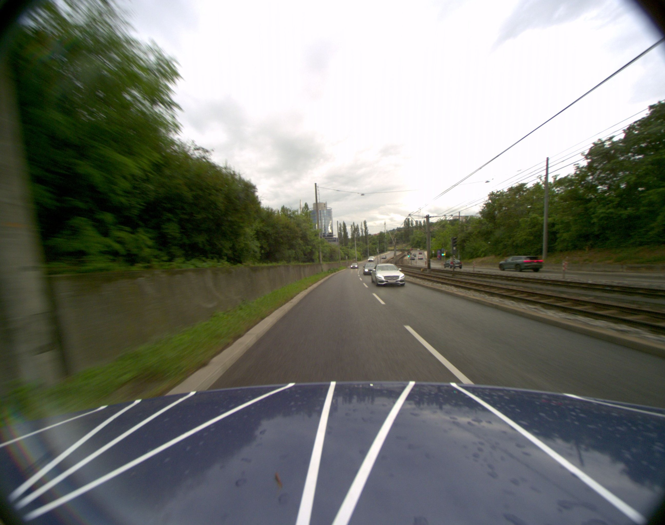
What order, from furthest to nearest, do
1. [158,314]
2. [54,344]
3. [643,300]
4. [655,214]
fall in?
[655,214] > [643,300] > [158,314] > [54,344]

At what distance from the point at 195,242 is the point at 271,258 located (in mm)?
10529

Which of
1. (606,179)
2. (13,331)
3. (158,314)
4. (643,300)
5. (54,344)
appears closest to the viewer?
(13,331)

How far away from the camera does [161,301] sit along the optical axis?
4333mm

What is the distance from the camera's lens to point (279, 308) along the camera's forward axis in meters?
7.80

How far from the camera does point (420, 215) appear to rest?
25.8 m

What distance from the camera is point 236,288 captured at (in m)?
7.40

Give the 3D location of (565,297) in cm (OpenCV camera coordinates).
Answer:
(899, 126, 906)

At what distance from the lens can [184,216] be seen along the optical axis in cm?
684

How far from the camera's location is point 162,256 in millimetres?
6851

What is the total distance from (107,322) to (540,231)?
3780 cm

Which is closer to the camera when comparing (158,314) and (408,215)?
(158,314)

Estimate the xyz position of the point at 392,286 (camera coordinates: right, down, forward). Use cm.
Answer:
(378, 139, 1505)

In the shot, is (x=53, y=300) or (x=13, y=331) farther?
(x=53, y=300)

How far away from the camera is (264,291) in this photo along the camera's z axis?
994 cm

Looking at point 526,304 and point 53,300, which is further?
point 526,304

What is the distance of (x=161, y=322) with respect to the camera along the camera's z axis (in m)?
4.27

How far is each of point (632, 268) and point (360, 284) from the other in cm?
2038

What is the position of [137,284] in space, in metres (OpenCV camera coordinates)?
(-3.27, 0.33, 3.89)

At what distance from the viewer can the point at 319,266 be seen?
2844 centimetres

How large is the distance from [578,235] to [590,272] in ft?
19.5

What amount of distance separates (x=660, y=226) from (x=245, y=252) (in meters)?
28.2

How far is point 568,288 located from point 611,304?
362cm
